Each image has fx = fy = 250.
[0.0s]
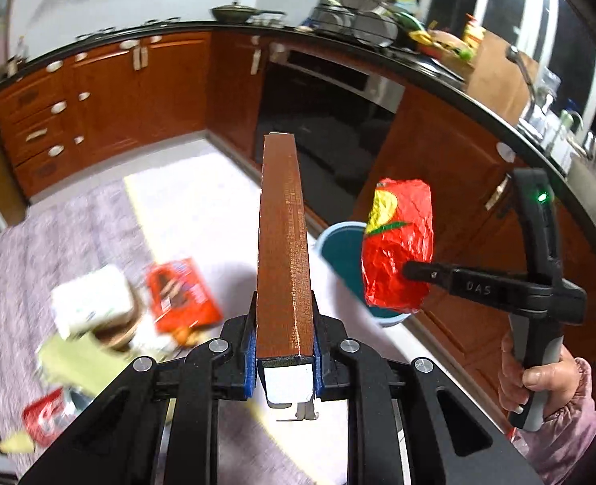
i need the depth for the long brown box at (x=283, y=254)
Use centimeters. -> 10.9cm
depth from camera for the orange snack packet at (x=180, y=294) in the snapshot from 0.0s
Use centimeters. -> 24.2cm
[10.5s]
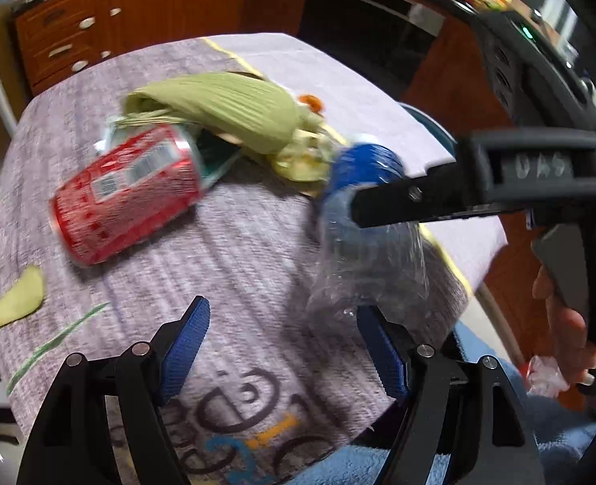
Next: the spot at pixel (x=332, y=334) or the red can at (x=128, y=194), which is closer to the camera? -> the red can at (x=128, y=194)
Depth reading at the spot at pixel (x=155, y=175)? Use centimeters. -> 11.2cm
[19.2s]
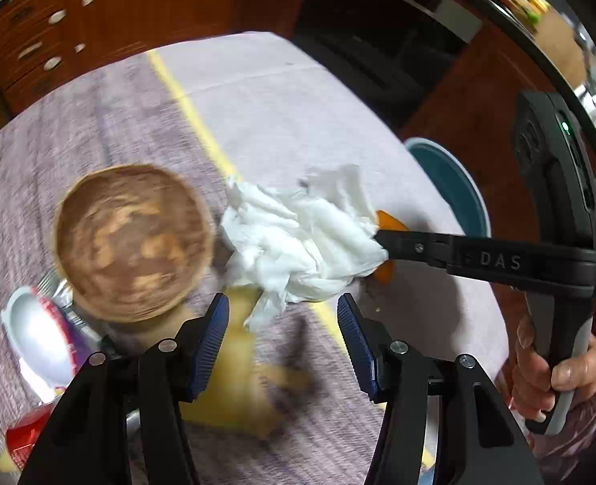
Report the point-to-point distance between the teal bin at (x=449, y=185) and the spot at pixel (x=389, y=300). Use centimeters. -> 38.8cm
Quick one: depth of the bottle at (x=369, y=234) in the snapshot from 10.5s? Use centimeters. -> 12.5cm
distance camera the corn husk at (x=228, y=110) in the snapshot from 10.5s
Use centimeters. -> 13.5cm
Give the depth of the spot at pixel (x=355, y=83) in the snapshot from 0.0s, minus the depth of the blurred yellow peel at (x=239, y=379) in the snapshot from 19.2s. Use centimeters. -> 48.5cm
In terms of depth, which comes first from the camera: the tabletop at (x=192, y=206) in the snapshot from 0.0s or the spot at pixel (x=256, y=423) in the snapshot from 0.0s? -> the spot at pixel (x=256, y=423) in the snapshot from 0.0s
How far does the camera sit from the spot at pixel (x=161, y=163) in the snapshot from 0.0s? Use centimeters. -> 120.1cm
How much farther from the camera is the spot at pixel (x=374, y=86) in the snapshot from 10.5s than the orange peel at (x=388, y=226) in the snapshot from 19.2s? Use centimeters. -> 18.7cm
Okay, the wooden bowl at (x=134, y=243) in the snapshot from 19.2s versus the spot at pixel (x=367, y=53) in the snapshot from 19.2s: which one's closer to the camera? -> the wooden bowl at (x=134, y=243) in the snapshot from 19.2s
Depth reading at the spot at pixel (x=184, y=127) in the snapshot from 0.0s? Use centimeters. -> 127.9cm
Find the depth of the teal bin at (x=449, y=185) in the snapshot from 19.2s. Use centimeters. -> 43.9cm
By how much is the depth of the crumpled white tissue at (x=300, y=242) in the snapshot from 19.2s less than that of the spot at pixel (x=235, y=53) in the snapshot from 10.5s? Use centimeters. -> 15.9cm
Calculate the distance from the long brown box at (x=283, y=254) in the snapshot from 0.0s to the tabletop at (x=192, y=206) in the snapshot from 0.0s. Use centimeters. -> 33.1cm
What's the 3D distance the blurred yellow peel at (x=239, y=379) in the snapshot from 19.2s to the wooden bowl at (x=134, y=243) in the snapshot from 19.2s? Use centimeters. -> 11.4cm
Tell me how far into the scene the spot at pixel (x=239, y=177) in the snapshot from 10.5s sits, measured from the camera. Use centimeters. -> 18.8cm
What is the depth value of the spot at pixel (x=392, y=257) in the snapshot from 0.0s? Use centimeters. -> 25.8cm
